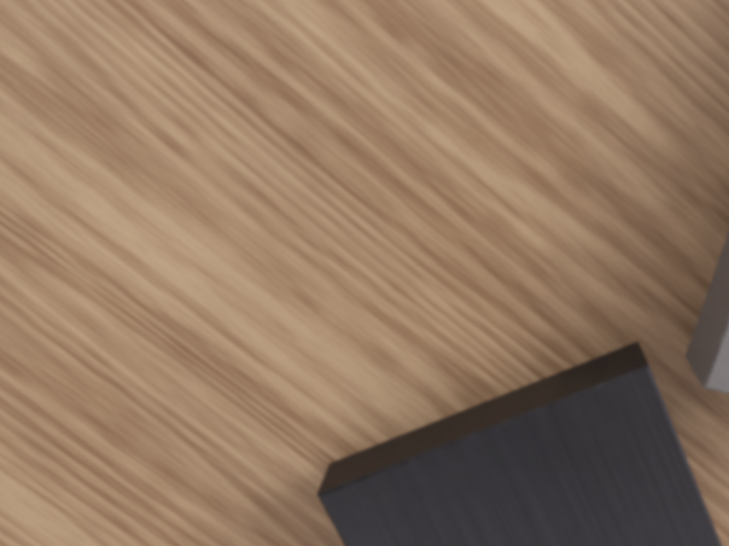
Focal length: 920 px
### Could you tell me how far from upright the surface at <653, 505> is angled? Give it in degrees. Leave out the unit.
90

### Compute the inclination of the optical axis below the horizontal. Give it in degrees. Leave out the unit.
74

